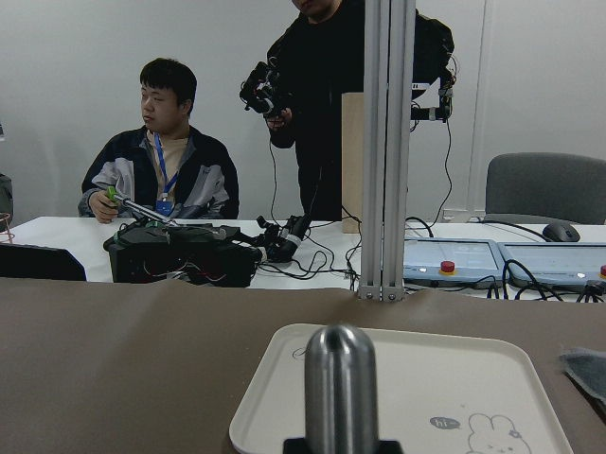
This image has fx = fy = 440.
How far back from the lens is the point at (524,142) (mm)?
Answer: It's roughly 2452 mm from the lens.
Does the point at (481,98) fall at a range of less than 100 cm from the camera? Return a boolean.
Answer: False
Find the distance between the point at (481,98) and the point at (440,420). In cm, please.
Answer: 232 cm or so.
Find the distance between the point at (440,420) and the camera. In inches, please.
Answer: Approximately 17 in.
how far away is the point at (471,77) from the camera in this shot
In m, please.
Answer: The point at (471,77) sits about 2.38 m away.
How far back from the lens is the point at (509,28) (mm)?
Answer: 2283 mm, roughly.
